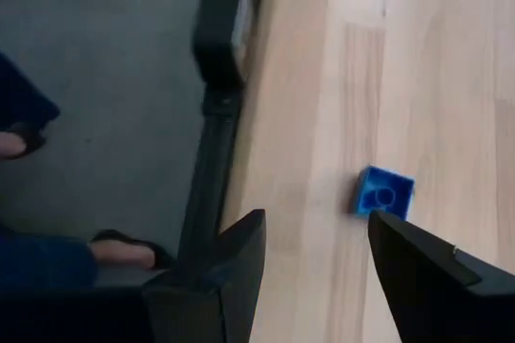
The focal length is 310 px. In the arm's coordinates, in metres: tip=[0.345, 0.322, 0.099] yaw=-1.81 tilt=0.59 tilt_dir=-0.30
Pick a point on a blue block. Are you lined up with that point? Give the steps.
Blue block: at (381, 193)
Going straight down, the gripper lands at: (301, 234)
Gap right in the picture ≈ 0.049 m
Gap up in the picture ≈ 0.025 m
Picture right, in the arm's axes = (cos(yaw), sin(yaw)) = (cos(-1.81), sin(-1.81)) = (-0.237, -0.972)
Picture up, in the arm's axes = (-sin(yaw), cos(yaw)) = (0.972, -0.237)
Move = gap right * picture right + gap up * picture up = 0.049 * (-0.237, -0.972) + 0.025 * (0.972, -0.237) = (0.013, -0.054) m
Goal = tip + move = (0.345, 0.322) + (0.013, -0.054) = (0.358, 0.268) m
Distance to move = sqrt(0.013^2 + (-0.054)^2) = 0.056 m
Lined up (within 0.02 m)? 0.056 >= 0.02, so no
